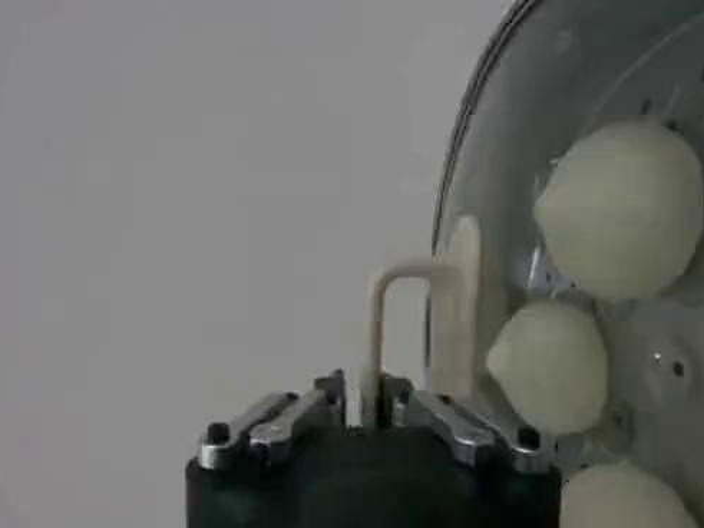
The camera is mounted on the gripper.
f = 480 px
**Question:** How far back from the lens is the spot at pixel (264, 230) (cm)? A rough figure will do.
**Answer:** Looks like 46 cm.

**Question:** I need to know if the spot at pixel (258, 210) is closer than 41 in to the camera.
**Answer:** Yes.

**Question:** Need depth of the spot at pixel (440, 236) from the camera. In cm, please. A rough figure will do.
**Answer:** 32 cm or so.

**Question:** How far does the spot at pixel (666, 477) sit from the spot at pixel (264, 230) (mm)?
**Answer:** Estimated: 362 mm.

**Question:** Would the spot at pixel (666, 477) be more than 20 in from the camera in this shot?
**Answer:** No.

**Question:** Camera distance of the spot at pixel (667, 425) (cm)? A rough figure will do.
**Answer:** Estimated at 21 cm.

